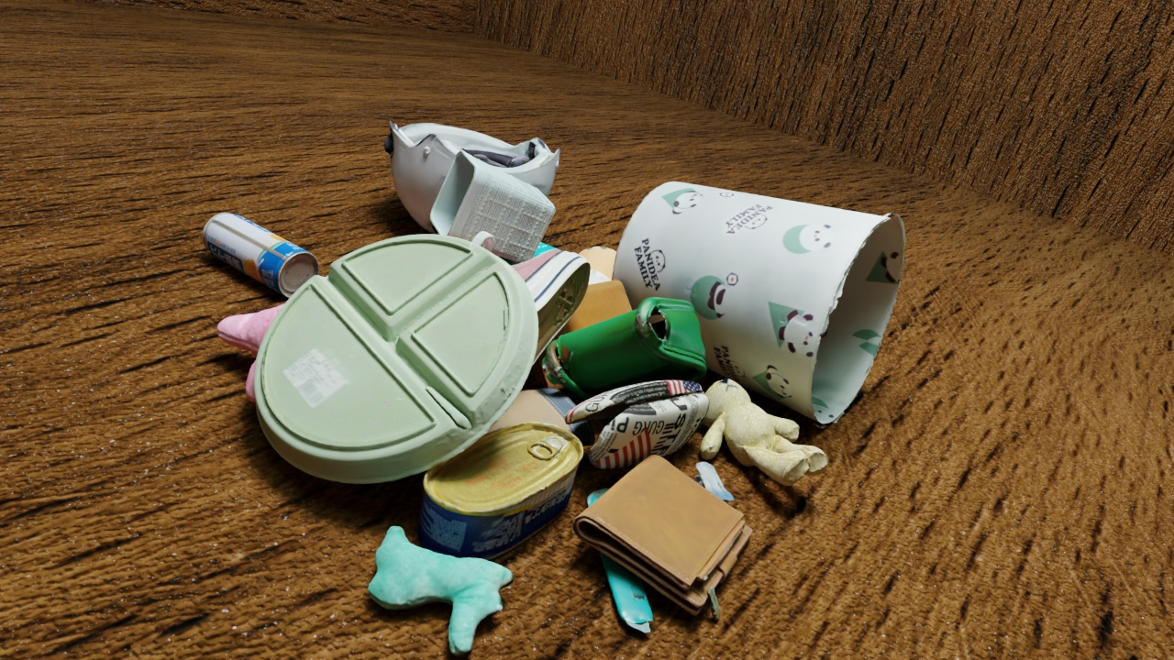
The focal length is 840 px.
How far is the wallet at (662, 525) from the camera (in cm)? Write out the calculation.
Opposite edges: (606, 490), (728, 574)
Physical size across the line of sight ~ 11.0 cm
Size in the image = sqrt((728 - 606)**2 + (574 - 490)**2) = 148 px
Depth = focal length * physical size / size in the image = 840 * 11.0 / 148 = 62.4 cm
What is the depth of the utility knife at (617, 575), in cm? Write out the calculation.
Opposite edges: (594, 491), (641, 632)
Physical size across the line of sight ~ 10.9 cm
Size in the image = sqrt((641 - 594)**2 + (632 - 491)**2) = 149 px
Depth = focal length * physical size / size in the image = 840 * 10.9 / 149 = 61.4 cm
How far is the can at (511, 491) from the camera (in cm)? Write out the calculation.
Opposite edges: (420, 543), (580, 442)
Physical size across the line of sight ~ 14.1 cm
Size in the image = sqrt((580 - 420)**2 + (543 - 442)**2) = 189 px
Depth = focal length * physical size / size in the image = 840 * 14.1 / 189 = 62.7 cm
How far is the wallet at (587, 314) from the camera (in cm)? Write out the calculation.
Opposite edges: (533, 378), (625, 289)
Physical size across the line of sight ~ 13.1 cm
Size in the image = sqrt((625 - 533)**2 + (378 - 289)**2) = 128 px
Depth = focal length * physical size / size in the image = 840 * 13.1 / 128 = 86.0 cm
